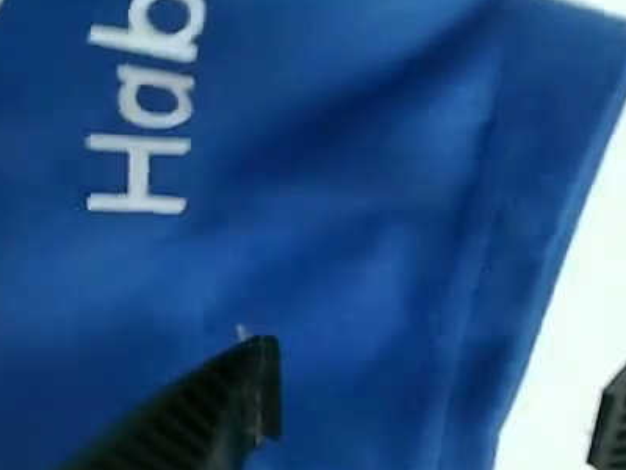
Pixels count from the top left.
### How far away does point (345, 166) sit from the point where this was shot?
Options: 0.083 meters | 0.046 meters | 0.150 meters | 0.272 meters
0.150 meters

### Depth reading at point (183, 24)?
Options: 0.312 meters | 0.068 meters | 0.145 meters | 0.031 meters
0.145 meters

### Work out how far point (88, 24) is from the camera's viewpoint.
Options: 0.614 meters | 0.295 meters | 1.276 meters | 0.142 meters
0.142 meters

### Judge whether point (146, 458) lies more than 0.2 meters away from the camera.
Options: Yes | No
No

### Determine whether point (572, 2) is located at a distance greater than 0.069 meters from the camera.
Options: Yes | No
Yes

